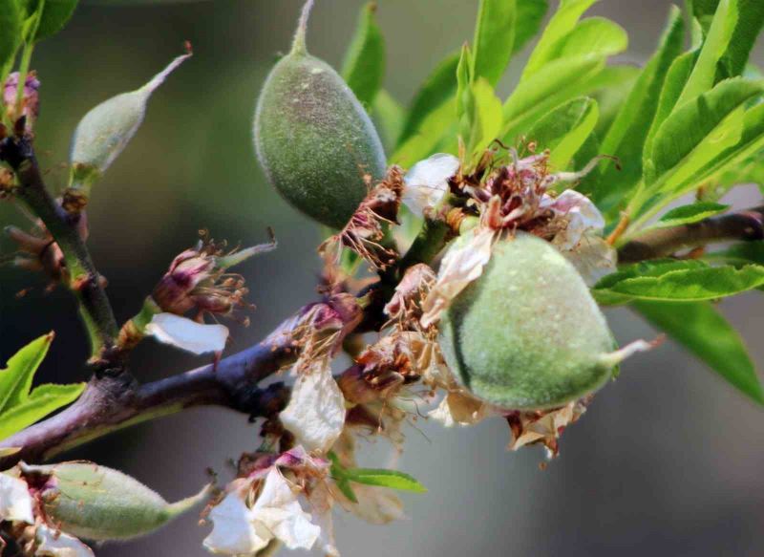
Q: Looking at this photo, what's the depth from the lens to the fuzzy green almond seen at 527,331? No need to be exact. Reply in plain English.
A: The fuzzy green almond seen at 527,331 sits about 6 inches away.
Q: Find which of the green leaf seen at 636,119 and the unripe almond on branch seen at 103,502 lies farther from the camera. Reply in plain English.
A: The more distant is the green leaf.
